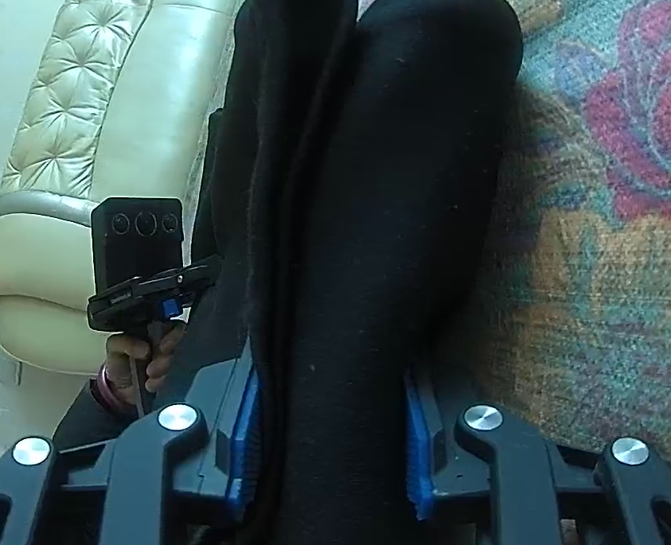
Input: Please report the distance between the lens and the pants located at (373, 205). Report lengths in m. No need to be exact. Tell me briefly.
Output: Looks like 0.10 m.
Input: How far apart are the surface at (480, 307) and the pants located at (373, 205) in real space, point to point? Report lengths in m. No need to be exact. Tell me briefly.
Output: Best guess: 0.05 m.
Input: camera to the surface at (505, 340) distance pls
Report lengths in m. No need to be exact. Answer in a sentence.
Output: It's 0.11 m away.
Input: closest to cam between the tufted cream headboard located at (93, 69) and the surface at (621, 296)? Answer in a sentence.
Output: The surface at (621, 296) is closer to the camera.
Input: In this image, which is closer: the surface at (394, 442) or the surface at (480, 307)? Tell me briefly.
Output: Closer: the surface at (394, 442)
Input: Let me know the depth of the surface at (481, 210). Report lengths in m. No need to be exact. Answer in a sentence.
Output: It's about 0.11 m away.
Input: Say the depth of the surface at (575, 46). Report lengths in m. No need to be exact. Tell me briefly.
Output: Roughly 0.10 m from the viewpoint.
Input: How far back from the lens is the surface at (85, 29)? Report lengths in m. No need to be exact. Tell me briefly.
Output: 1.18 m, roughly.
